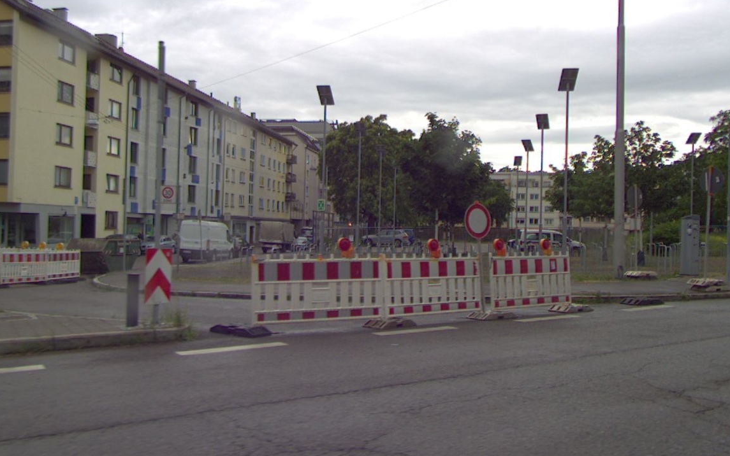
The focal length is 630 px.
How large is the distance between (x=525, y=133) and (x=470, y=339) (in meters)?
29.8

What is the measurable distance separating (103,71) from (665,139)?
124ft

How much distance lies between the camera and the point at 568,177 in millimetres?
43446

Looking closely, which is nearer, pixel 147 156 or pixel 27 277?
pixel 27 277

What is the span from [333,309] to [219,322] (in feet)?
5.69

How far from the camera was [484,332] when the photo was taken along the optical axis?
9019mm

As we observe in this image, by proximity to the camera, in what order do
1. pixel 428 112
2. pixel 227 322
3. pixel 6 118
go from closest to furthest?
1. pixel 227 322
2. pixel 428 112
3. pixel 6 118

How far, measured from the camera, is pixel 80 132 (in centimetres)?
4284

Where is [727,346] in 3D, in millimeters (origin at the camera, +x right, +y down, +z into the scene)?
(4458, 1411, 8240)

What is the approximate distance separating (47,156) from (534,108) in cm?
3027

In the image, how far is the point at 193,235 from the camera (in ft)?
121

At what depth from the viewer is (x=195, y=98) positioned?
2367 inches

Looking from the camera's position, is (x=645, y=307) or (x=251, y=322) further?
(x=645, y=307)

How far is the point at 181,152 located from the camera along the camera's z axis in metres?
56.2

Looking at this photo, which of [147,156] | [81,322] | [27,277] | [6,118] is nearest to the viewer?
[81,322]

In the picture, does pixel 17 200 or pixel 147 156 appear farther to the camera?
pixel 147 156

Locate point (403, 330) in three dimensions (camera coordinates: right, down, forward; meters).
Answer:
(0.59, 1.55, 10.07)

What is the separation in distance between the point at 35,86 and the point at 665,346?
131 ft

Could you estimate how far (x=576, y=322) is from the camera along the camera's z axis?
1011 centimetres

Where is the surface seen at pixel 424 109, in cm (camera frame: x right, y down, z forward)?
(207, -406, 2263)

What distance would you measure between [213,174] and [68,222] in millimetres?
25411

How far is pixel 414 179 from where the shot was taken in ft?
75.6

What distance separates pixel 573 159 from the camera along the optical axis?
3713 centimetres
